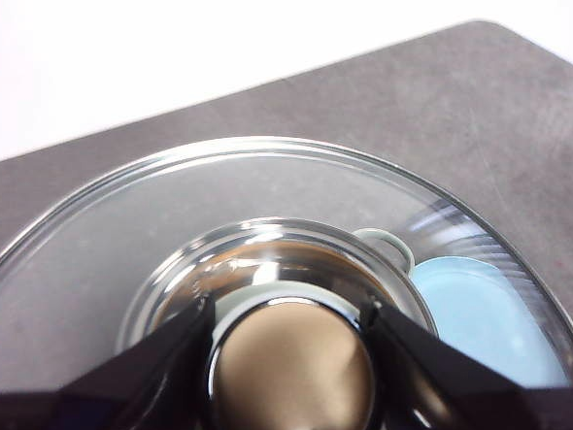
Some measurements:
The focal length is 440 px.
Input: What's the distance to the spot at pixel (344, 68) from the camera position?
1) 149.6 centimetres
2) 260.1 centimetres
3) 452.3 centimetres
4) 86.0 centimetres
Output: 4)
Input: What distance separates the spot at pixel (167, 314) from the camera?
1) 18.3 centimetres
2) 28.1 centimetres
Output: 1)
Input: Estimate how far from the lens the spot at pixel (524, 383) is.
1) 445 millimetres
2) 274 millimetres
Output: 1)
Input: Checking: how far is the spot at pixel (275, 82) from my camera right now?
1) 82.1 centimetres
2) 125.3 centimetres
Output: 1)
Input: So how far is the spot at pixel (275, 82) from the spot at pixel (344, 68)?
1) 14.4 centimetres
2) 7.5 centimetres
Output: 1)
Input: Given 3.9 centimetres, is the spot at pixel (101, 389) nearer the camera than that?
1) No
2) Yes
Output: 1)
